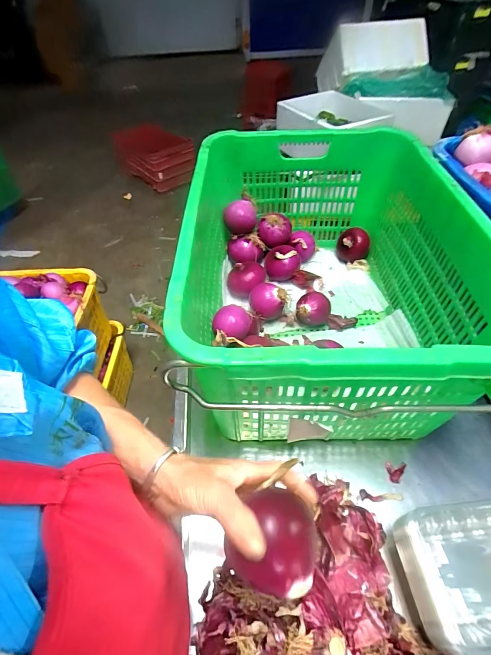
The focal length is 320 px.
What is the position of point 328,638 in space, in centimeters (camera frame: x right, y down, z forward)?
(8.4, 31.6, 32.9)

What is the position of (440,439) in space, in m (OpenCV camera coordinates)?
(0.324, 0.186, 0.537)

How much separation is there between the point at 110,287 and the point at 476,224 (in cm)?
174.0

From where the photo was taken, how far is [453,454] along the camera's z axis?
1.723 feet

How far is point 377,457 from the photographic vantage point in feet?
1.72

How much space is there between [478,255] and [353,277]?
13.10 inches

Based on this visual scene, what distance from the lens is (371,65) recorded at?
174.8 centimetres

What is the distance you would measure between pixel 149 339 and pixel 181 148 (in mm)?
1247

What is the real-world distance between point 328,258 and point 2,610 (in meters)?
0.79

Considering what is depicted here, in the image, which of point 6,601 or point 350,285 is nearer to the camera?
point 6,601

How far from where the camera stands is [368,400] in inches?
15.62

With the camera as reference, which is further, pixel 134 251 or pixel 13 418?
pixel 134 251

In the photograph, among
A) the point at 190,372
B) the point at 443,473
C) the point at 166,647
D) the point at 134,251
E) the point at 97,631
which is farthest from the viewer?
the point at 134,251

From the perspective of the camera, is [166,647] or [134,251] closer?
[166,647]

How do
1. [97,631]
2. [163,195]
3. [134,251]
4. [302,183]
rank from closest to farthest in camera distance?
[97,631], [302,183], [134,251], [163,195]

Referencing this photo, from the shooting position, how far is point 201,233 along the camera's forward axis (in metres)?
0.67

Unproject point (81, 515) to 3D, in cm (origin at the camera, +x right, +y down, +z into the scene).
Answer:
(-10.4, 11.9, 20.4)

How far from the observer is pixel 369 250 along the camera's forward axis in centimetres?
77.7

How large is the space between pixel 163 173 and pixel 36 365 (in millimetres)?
2300

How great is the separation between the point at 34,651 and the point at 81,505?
2.65 inches

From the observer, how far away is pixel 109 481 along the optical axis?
23.7cm

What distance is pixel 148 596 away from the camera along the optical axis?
8.99 inches

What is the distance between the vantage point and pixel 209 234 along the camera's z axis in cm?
66.2
